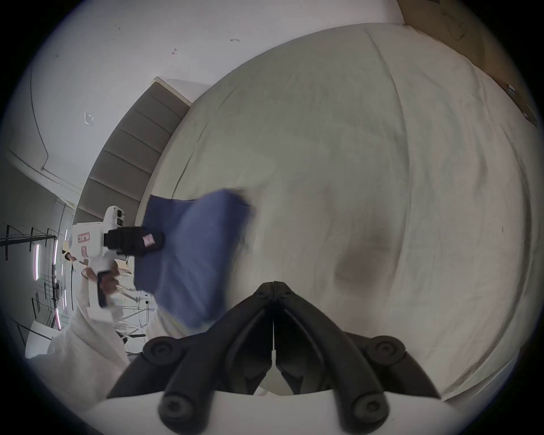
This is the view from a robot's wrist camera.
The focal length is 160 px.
Prompt: Give an estimate of the distance between the surface at (186,183) and the surface at (397,215).
A: 9 in B: 16 in C: 3 in D: 5 in
Response: B

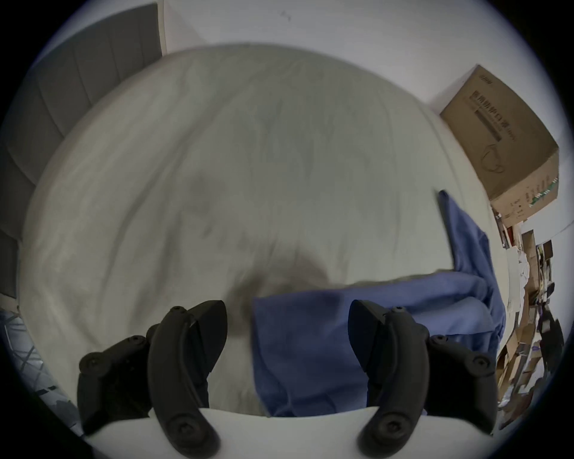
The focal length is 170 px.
Prompt: Give an estimate of the distance between the surface at (276,182) and the surface at (180,100).
A: 3 in B: 5 in C: 8 in
Response: C

